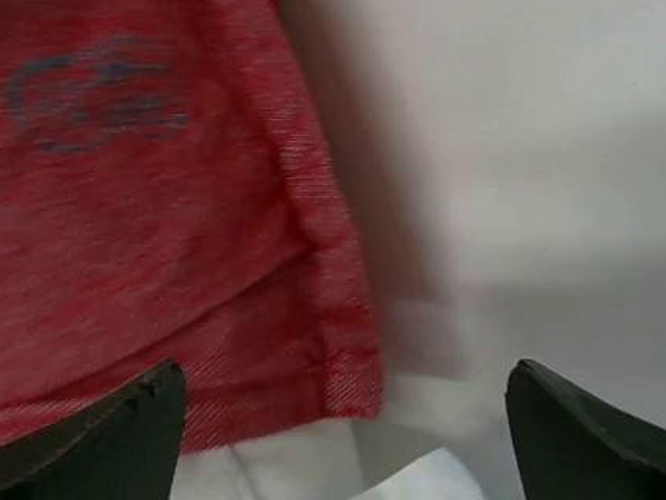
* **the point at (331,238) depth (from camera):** 23.8 cm.
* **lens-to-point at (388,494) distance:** 21.3 cm.
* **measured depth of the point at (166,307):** 21.4 cm.
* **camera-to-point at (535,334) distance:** 23.8 cm.
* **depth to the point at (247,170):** 23.9 cm.
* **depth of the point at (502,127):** 24.3 cm.
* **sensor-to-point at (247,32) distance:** 25.2 cm.
